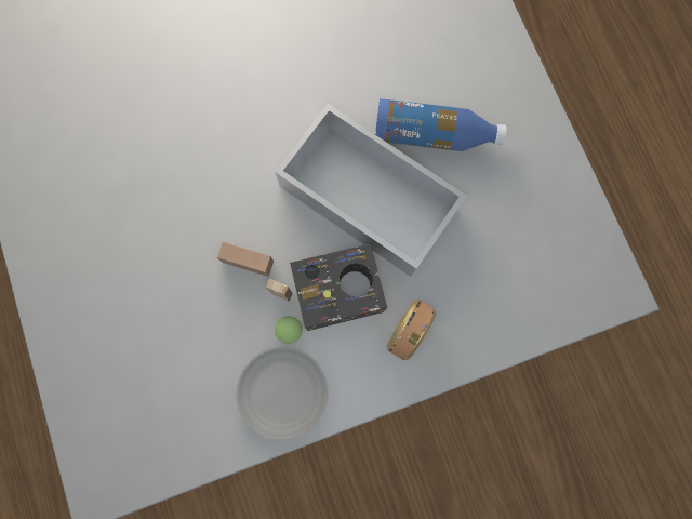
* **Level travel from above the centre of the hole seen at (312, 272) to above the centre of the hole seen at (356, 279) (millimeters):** 61
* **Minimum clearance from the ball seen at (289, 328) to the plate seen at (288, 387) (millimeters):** 5
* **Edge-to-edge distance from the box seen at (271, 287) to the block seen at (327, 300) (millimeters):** 9
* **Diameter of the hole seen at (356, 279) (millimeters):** 47
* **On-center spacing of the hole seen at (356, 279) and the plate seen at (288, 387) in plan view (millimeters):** 187
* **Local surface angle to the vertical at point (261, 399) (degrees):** 90
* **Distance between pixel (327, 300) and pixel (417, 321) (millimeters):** 127
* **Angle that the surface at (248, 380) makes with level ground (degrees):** 25
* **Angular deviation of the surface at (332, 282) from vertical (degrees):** 90
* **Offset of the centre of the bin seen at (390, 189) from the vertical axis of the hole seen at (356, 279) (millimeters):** 141
